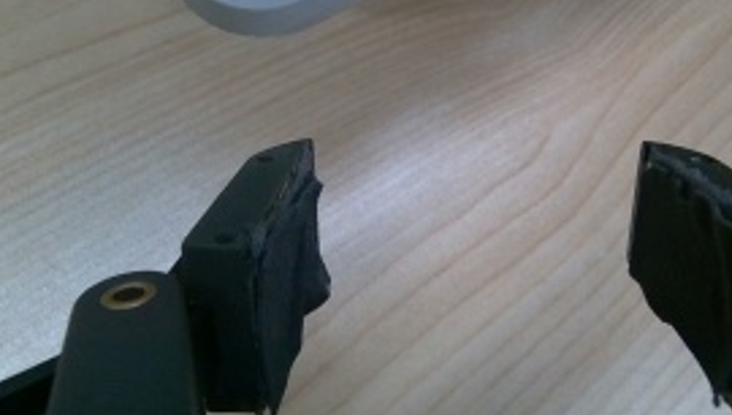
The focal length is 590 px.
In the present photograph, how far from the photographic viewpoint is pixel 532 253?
0.153m

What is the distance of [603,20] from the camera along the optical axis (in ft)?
0.585

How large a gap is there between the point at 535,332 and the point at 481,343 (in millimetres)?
15

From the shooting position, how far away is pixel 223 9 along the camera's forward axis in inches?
5.89

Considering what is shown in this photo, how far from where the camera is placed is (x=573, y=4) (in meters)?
0.178

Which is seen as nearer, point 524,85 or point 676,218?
point 676,218

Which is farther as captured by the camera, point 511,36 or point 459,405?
point 511,36

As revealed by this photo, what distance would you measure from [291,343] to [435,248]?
69 millimetres

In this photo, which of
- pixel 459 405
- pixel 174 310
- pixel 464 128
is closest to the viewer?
pixel 174 310

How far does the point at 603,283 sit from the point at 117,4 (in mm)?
147

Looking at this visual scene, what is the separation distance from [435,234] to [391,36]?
58mm

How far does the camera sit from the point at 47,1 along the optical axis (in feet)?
0.503

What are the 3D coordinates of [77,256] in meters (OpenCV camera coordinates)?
(-0.064, 0.011, 0.138)

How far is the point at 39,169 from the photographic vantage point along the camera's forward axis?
142mm

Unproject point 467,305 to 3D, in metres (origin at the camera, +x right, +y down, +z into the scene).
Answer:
(0.026, 0.024, 0.147)

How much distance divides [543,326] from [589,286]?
18 millimetres

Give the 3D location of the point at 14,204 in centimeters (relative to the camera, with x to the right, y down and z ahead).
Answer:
(-7.8, -0.1, 13.9)

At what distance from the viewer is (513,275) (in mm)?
151

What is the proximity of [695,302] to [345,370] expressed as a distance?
0.265 ft

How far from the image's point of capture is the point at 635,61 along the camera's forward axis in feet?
0.577

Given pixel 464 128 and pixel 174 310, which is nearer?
pixel 174 310

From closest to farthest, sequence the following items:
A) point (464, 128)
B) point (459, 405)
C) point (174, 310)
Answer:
point (174, 310) < point (459, 405) < point (464, 128)

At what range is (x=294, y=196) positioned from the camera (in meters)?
0.090
